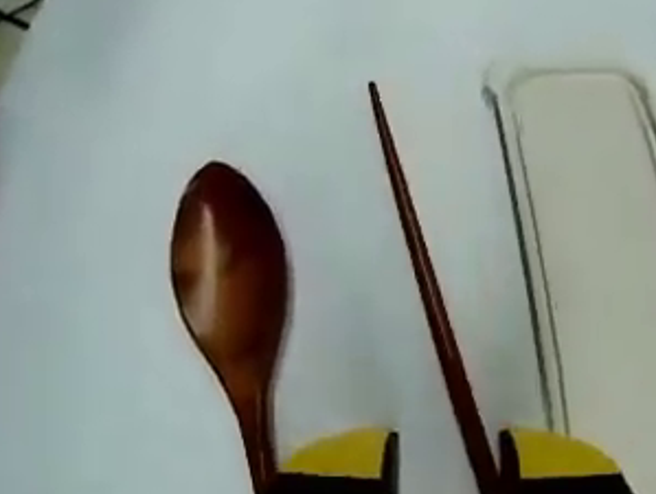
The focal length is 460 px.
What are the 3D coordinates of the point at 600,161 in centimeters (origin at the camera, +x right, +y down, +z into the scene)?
(8.6, -2.7, 12.8)

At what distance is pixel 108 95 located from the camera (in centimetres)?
19.0

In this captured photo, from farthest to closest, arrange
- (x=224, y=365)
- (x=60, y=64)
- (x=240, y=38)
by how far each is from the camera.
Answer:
(x=60, y=64) → (x=240, y=38) → (x=224, y=365)

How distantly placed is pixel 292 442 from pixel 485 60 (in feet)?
0.47

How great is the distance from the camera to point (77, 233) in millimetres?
172

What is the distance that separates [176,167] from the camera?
0.548 feet

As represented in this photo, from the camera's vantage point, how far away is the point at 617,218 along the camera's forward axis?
12.2 cm

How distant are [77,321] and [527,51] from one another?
198 millimetres

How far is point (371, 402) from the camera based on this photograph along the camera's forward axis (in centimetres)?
12.9

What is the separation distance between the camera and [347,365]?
13.3cm

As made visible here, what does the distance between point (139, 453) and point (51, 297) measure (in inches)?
2.88

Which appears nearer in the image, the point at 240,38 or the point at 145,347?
the point at 145,347

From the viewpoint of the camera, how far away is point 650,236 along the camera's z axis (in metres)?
0.12

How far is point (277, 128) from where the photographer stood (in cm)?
16.1

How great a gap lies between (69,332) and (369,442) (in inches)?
5.10

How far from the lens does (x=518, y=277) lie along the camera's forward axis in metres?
0.13

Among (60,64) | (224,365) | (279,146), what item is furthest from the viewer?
(60,64)

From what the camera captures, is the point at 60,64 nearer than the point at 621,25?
No

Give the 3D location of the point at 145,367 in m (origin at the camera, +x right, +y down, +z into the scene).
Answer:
(-0.065, 0.041, 0.149)

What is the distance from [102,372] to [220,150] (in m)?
0.09

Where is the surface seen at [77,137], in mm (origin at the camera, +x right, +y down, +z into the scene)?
(-118, -47, 188)

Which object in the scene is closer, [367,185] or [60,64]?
[367,185]

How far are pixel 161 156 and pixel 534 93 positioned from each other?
0.456 feet
